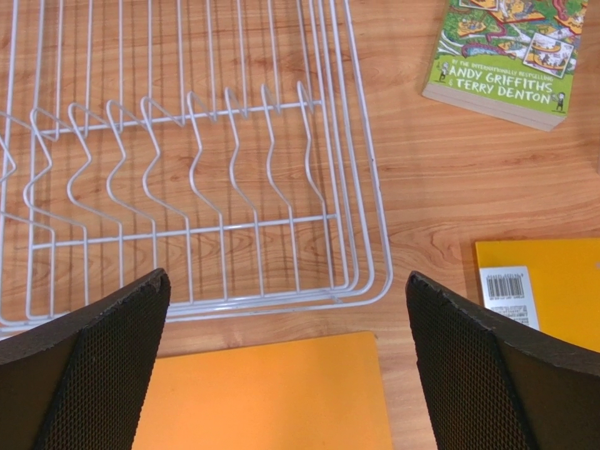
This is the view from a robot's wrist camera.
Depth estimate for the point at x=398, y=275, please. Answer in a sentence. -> It's 36.9 cm away.
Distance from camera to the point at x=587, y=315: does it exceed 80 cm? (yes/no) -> no
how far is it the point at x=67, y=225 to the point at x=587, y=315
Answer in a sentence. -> The distance is about 47.4 cm.
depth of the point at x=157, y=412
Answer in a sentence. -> The depth is 33.6 cm.
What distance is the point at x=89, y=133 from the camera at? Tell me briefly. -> About 39.6 cm.
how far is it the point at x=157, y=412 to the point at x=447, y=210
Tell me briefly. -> Around 31.4 cm, point to point.
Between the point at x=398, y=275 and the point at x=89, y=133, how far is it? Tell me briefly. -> 32.9 cm or so.
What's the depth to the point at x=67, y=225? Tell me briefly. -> Roughly 37.3 cm from the viewpoint.
